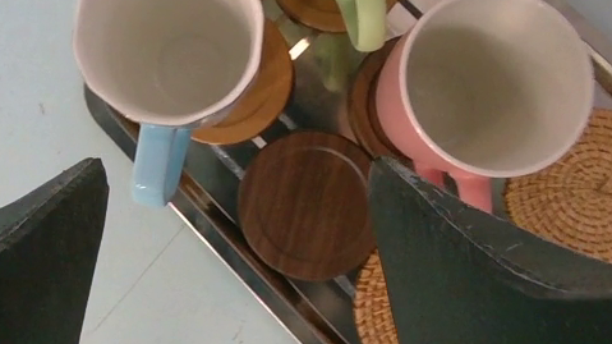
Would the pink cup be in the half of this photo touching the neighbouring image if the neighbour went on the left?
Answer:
No
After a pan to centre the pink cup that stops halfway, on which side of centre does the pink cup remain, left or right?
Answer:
Right
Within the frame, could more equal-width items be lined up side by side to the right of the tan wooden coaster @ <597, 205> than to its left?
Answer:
No
